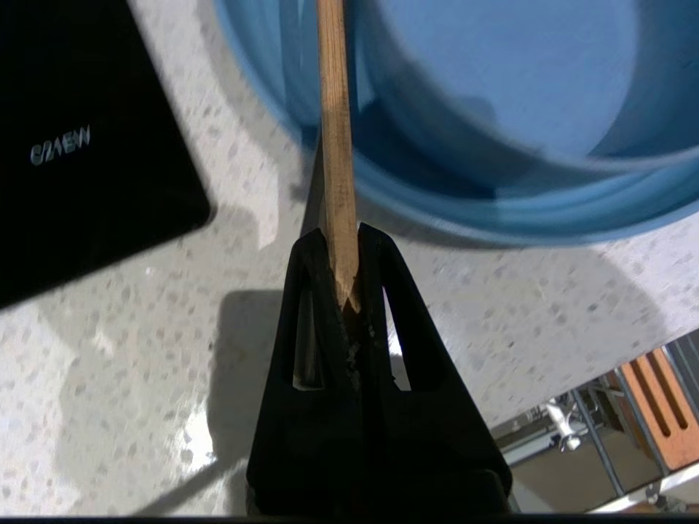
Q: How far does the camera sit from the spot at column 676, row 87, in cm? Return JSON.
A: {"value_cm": 16.3}
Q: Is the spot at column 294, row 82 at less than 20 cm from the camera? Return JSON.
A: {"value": true}
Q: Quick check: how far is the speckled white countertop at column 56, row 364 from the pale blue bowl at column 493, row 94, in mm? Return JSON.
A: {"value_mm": 177}
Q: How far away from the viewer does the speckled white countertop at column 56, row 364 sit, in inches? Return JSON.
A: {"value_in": 5.9}
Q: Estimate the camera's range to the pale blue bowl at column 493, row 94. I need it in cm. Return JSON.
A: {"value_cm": 16.7}
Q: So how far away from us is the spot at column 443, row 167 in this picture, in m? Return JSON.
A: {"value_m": 0.161}
